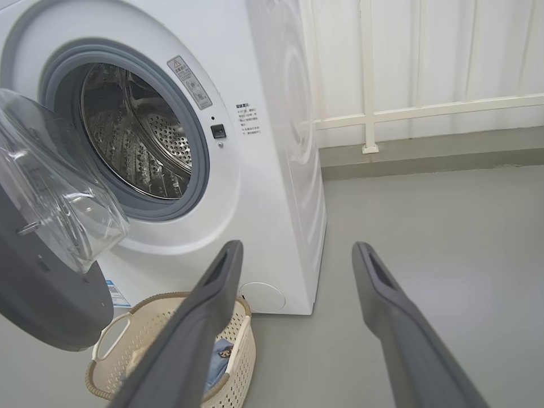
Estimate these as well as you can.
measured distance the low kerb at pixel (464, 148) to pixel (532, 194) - 12.0 inches
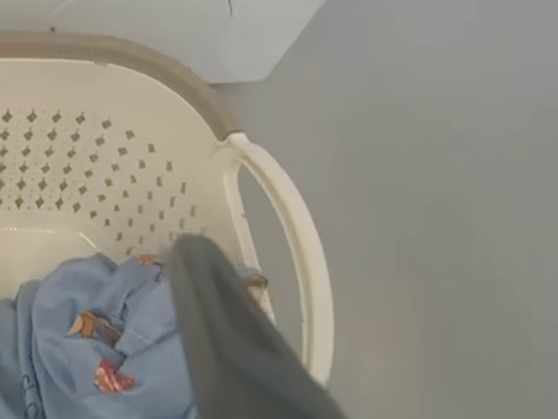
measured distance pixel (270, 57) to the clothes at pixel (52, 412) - 9.5 inches
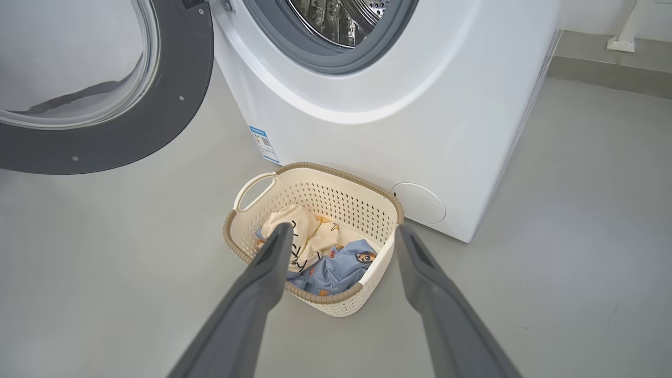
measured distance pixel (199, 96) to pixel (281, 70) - 6.3 inches
